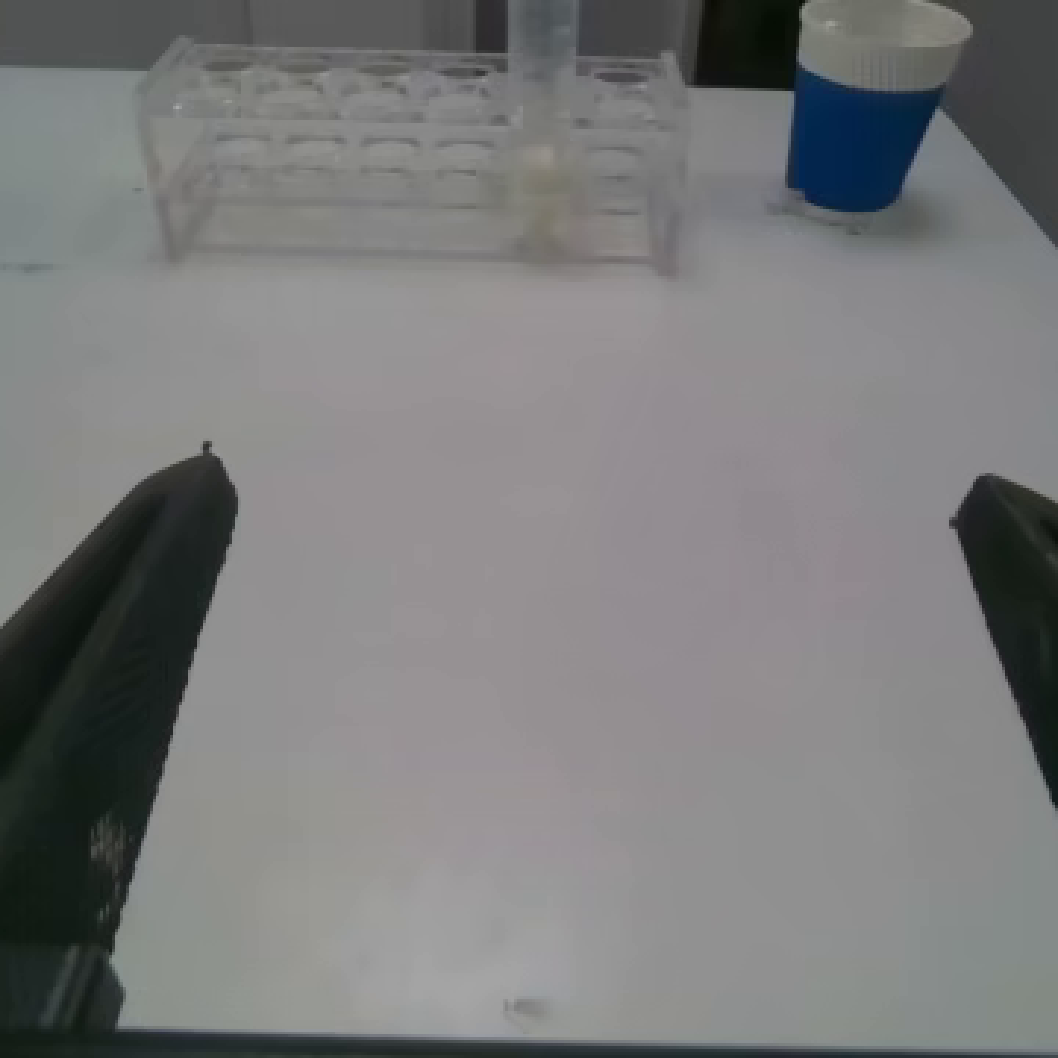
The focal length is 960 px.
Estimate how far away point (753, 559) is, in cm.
31.2
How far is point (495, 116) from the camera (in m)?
0.424
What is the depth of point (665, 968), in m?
0.220
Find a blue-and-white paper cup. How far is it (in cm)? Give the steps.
Position in the image: (880, 45)
Edge pixels: (793, 102), (931, 116)
Apparent size = sqrt((931 - 793)^2 + (116 - 102)^2) = 139 px
Real size ≈ 6.4 cm
Distance from the camera = focal length * real size / apparent size = 960 * 6.4 / 139 = 44.2 cm
